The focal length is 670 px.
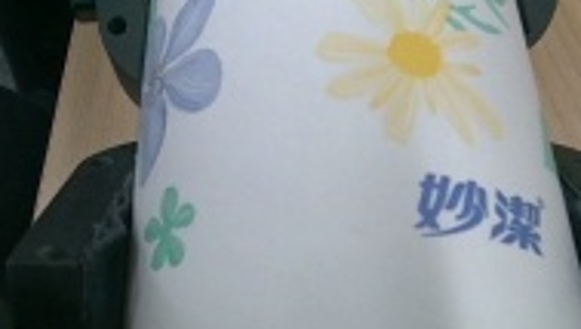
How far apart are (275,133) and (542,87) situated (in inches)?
6.86

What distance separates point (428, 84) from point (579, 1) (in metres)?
0.199

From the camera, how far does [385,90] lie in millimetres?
67

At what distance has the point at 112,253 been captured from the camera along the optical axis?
69 mm

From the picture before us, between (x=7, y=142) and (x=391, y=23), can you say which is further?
(x=7, y=142)

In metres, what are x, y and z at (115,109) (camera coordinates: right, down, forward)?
(-0.060, -0.019, 0.227)

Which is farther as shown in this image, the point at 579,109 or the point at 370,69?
the point at 579,109

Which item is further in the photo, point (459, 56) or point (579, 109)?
point (579, 109)

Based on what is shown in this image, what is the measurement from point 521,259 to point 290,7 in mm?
35

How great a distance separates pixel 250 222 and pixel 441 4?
33mm

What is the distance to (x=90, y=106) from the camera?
0.229 m

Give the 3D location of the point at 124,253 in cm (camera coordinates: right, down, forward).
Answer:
(-1.8, 1.0, 7.3)

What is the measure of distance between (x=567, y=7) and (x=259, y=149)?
0.208m

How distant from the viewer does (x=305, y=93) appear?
6.6 cm

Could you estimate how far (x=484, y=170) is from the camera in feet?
0.219

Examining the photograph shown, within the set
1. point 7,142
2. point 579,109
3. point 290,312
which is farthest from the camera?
point 7,142

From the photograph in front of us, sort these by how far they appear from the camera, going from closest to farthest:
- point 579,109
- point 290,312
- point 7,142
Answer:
1. point 290,312
2. point 579,109
3. point 7,142

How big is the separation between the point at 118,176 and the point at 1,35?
419 mm

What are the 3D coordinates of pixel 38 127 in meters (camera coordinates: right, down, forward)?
(-0.107, -0.016, 0.281)

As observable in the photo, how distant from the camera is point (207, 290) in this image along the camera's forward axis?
0.062m

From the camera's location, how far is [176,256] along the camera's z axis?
66 mm

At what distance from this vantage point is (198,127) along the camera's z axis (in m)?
0.069

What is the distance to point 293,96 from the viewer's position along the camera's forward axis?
0.066m
